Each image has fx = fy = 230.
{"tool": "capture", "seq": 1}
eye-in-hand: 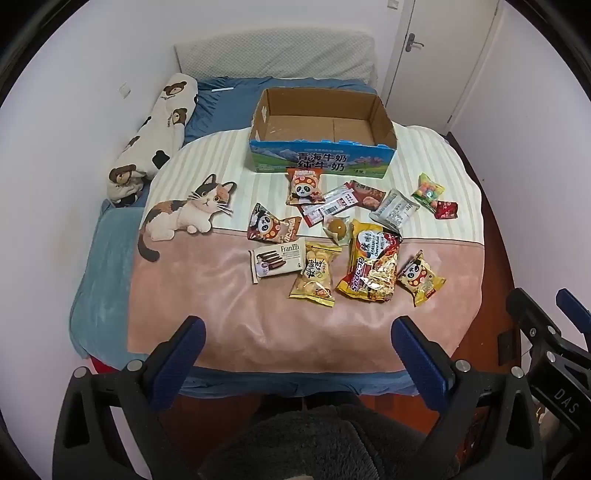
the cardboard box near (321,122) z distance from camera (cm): 62.2
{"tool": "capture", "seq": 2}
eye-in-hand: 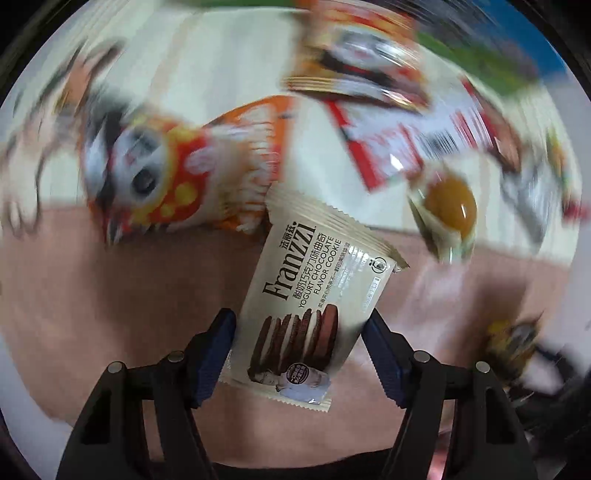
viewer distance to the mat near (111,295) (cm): 11.6
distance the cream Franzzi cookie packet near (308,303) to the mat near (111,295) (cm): 13.5
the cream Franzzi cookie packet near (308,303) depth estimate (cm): 10.2
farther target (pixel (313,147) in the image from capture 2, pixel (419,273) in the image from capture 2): pixel (419,273) in the image from capture 2
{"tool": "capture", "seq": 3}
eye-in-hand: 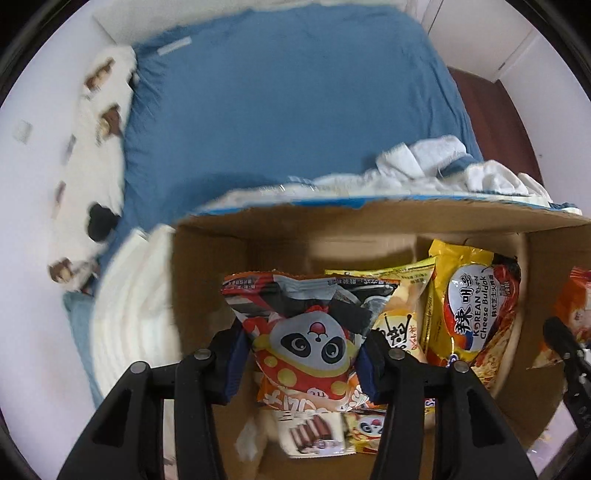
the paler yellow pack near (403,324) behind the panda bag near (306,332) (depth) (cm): 5.0
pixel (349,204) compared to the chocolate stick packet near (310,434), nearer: pixel (349,204)
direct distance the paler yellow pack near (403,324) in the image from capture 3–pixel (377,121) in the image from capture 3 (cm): 60.3
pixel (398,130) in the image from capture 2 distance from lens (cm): 13.2
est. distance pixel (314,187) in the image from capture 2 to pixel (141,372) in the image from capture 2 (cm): 12.8
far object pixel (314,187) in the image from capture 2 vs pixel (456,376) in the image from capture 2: pixel (314,187) in the image from capture 2
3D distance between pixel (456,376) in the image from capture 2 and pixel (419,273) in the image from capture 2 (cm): 9.9
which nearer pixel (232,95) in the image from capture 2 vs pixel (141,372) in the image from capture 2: pixel (141,372) in the image from capture 2
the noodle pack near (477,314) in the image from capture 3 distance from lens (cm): 14.1
